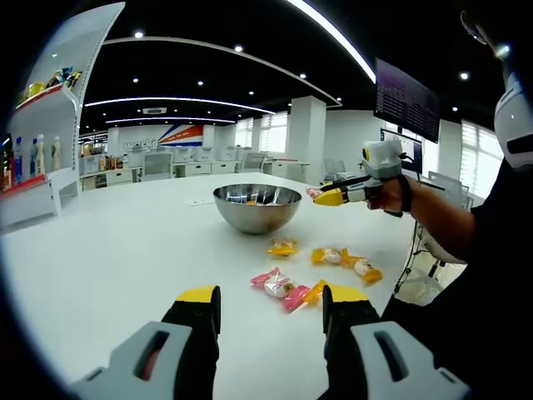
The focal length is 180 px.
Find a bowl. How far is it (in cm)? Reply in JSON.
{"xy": [254, 208], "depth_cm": 30.6}
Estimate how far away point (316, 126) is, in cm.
418.2
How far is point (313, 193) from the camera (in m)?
0.337
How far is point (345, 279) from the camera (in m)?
0.251
